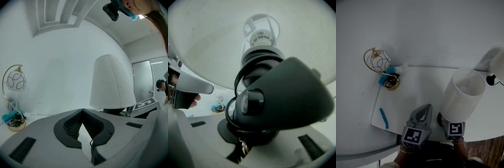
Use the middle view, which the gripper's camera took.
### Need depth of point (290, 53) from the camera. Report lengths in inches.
15 inches

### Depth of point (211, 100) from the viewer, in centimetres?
48 centimetres

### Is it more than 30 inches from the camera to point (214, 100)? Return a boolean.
False

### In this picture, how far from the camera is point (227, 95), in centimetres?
67 centimetres

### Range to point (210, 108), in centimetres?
44 centimetres

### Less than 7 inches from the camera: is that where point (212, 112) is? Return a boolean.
False

